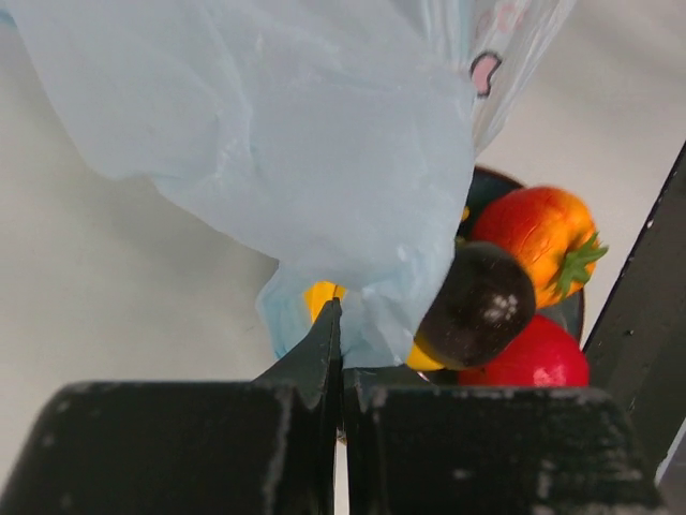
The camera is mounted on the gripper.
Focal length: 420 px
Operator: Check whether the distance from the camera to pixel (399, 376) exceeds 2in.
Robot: Yes
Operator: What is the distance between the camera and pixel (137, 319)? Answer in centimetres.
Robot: 27.7cm
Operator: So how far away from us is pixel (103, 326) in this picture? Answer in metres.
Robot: 0.274m
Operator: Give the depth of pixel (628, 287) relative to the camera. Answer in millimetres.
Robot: 340mm
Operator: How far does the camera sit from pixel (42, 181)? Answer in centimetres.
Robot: 25.6cm
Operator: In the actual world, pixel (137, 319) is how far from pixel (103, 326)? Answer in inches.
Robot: 0.9in
